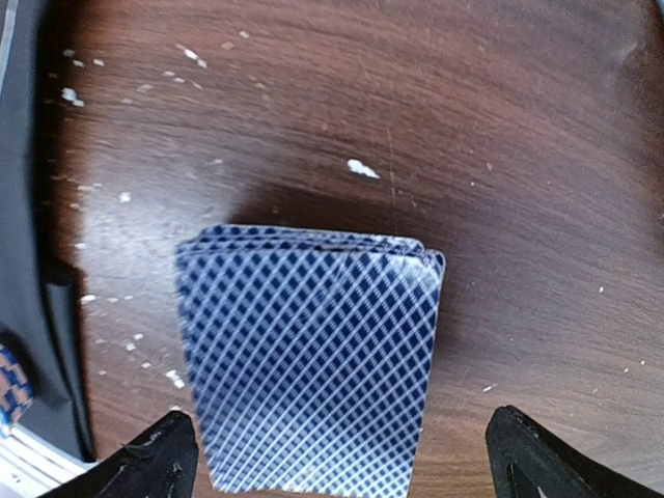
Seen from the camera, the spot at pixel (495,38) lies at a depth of 8.5 centimeters.
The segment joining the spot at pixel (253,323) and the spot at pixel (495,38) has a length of 10.4 centimeters.
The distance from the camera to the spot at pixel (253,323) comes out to 7.9 centimeters.
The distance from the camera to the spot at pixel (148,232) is 10.3 centimeters.
